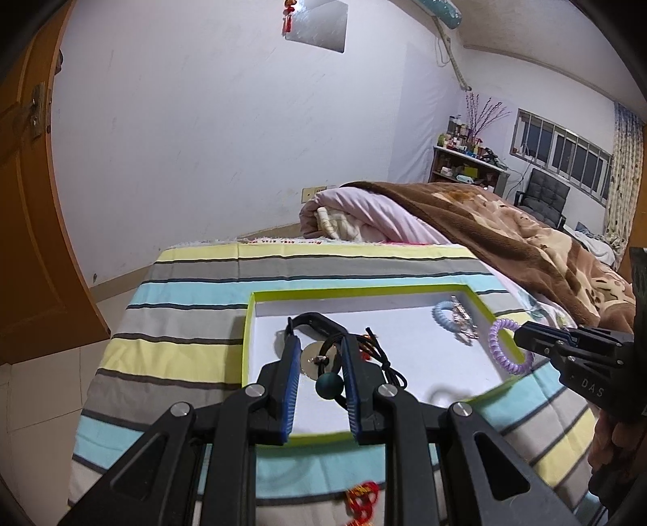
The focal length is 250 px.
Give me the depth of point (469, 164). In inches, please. Roughly 76.2in.
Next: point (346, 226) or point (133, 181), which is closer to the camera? Point (346, 226).
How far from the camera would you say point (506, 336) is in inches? Roughly 8.8in.
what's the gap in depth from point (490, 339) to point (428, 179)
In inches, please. Roughly 79.6in.
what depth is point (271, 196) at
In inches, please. Roughly 51.0in.
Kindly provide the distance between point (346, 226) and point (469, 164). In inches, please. Roughly 84.3in.
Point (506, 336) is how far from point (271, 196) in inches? Roughly 50.3in.
